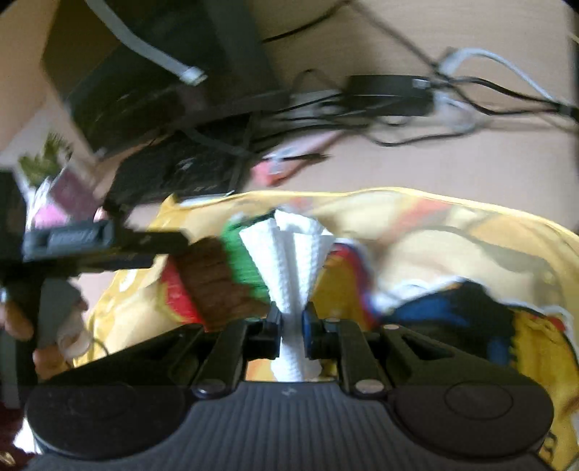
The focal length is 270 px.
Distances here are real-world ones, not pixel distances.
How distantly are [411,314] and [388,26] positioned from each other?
32.5 cm

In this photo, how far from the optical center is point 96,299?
1.149ft

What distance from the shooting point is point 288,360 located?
0.119 m

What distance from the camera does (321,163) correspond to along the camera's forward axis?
0.303 meters

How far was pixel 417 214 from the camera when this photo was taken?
0.674ft

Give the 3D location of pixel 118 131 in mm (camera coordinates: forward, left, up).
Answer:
(448, 357, 231)

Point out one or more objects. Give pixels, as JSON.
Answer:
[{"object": "white paper towel", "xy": [290, 250]}]

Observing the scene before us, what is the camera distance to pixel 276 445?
0.038 m

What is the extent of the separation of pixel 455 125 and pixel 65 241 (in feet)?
1.226

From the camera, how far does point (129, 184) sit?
1.539 ft

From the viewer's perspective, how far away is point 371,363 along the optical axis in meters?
0.065

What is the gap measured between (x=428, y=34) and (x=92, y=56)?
0.521 meters

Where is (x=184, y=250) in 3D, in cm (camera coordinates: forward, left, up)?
(18.8, 7.7, -0.6)

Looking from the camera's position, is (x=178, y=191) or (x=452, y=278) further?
(x=178, y=191)

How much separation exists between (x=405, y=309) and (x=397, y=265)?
40 millimetres

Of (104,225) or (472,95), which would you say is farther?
(472,95)

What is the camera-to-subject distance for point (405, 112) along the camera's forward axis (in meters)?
0.286

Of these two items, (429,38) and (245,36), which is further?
(429,38)
